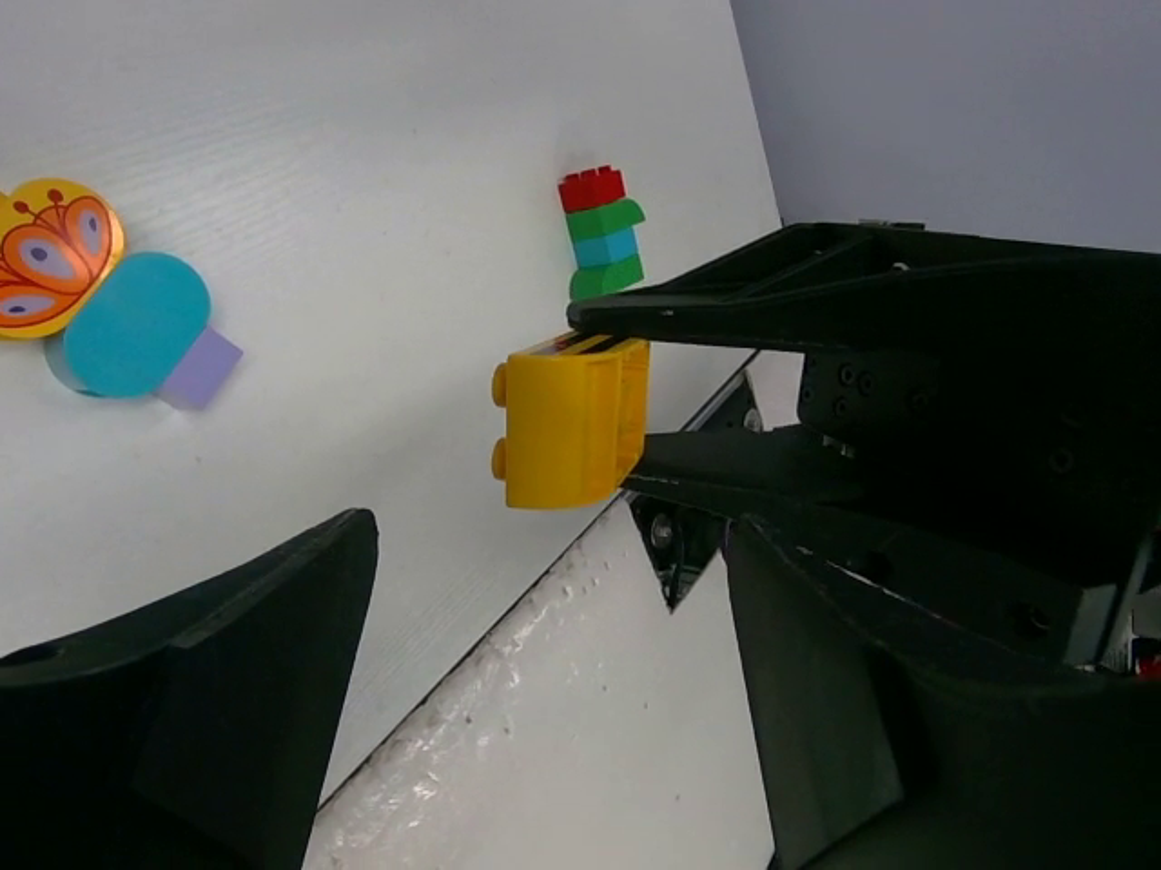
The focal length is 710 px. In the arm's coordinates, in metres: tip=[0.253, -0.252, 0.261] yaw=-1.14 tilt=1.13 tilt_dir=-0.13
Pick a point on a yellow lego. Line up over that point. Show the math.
Yellow lego: pixel (574, 390)
Where the gripper would land: (154, 477)
Gap right in the picture ≈ -0.006 m (measured parallel to the ground, though from here the point appears right of the landing spot)
Gap up in the picture ≈ 0.028 m
Picture right, in the arm's axes = (cos(yaw), sin(yaw)) = (cos(-1.14), sin(-1.14)) = (0.418, -0.909)
Picture up, in the arm's axes = (-sin(yaw), cos(yaw)) = (0.909, 0.418)
Move = gap right × picture right + gap up × picture up = -0.006 × (0.418, -0.909) + 0.028 × (0.909, 0.418) = (0.023, 0.017) m
Target = tip + move = (0.253, -0.252) + (0.023, 0.017) = (0.276, -0.235) m
Length of the move = √(0.023² + 0.017²) = 0.029 m
Lined up to begin with (within 0.02 m)? 0.029 ≥ 0.02, so no
